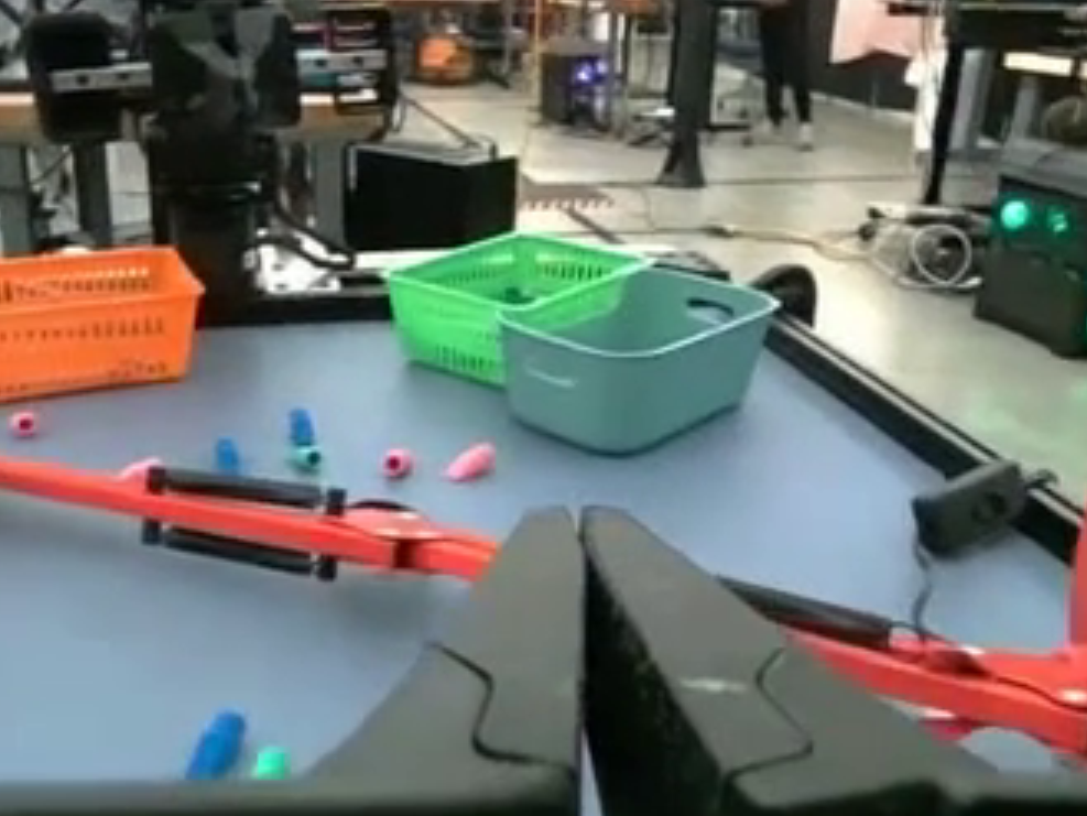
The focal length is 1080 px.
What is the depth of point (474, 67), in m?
5.589
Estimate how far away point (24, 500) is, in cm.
49.1
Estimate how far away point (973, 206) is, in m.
4.053
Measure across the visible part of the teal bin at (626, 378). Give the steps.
Physical size: about 14.7 cm
Opposite edges: (508, 403), (767, 321)
Size in pixels = sqrt((767 - 508)^2 + (403 - 321)^2) = 272 px
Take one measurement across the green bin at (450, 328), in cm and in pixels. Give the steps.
Physical size: about 17.1 cm
Opposite edges: (400, 345), (639, 258)
Size in pixels = sqrt((639 - 400)^2 + (345 - 258)^2) = 254 px
